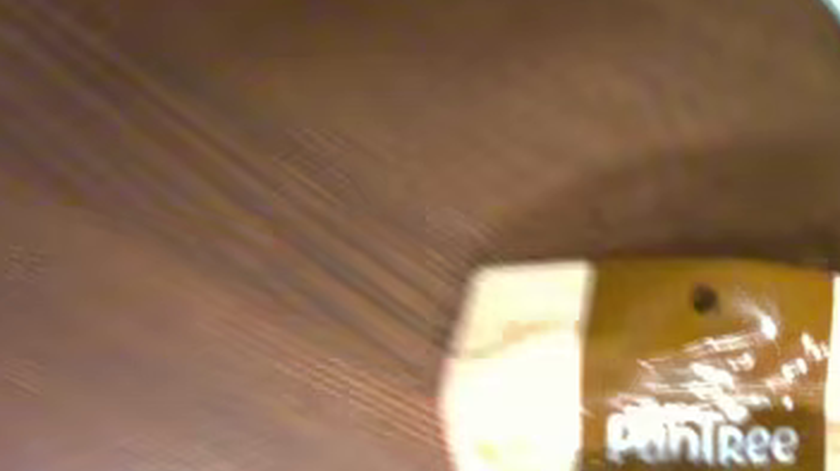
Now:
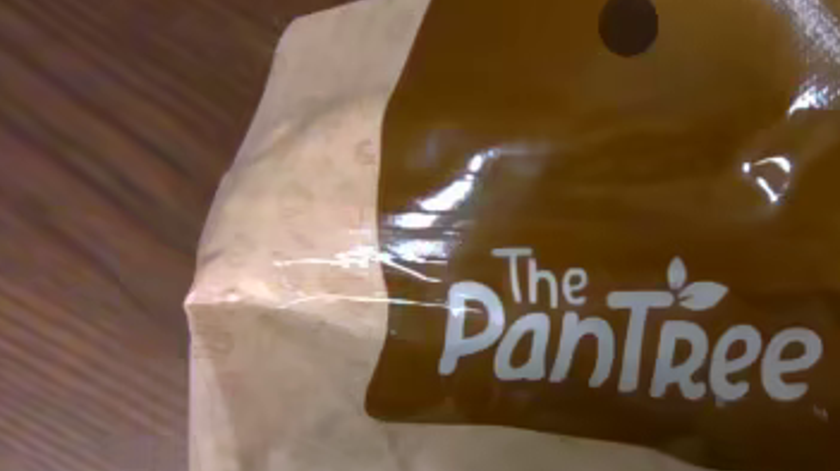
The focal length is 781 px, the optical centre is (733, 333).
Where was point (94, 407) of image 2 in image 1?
[363, 417]
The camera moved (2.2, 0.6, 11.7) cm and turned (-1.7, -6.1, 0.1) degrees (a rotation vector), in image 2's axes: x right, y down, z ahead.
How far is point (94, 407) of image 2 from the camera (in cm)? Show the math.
In image 1: (363, 417)
Lens distortion: too large to triangulate
Depth by eye ≈ 13.1 cm
